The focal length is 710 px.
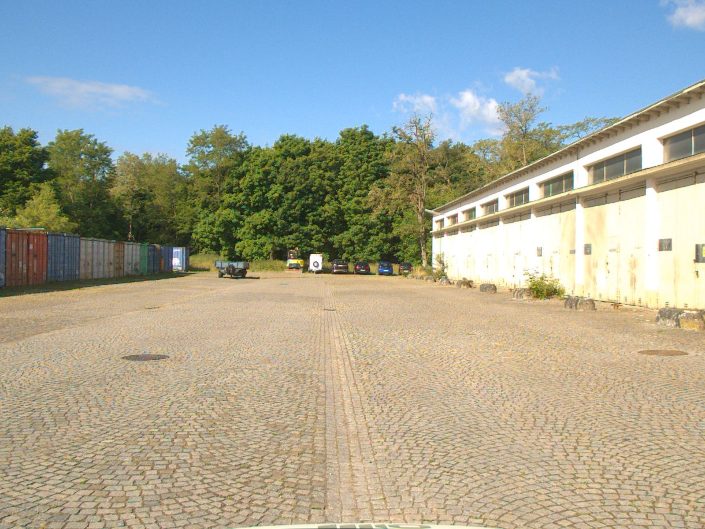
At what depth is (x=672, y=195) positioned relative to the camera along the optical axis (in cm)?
2048

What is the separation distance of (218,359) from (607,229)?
59.3 feet

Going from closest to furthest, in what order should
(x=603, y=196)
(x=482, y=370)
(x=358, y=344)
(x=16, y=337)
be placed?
(x=482, y=370) → (x=358, y=344) → (x=16, y=337) → (x=603, y=196)

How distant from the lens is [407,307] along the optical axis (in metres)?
23.7

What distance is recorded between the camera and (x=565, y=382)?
28.7 feet

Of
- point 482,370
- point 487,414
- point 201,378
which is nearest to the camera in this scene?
point 487,414

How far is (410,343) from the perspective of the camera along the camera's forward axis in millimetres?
13252

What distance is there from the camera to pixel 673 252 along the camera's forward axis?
20463 millimetres

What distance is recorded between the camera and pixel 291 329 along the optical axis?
52.8ft

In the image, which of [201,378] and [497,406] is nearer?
[497,406]

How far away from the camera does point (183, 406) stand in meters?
7.32

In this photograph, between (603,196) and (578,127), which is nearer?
(603,196)

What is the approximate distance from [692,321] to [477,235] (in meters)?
30.7

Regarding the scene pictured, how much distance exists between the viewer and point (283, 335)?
48.8 ft

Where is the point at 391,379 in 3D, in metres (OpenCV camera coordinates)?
(0.51, 1.43, 9.35)

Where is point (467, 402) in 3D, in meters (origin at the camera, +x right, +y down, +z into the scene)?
(1.24, 1.42, 7.71)

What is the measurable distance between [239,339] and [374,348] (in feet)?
9.22

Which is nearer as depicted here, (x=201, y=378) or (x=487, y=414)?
(x=487, y=414)

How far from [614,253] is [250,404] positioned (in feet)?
65.3

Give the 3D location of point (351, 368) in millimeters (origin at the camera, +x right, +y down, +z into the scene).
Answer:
(-12, 1446, 10367)

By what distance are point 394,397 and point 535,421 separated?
182 cm

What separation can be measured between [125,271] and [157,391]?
45.7 m

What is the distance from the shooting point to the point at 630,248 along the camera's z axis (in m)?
23.2
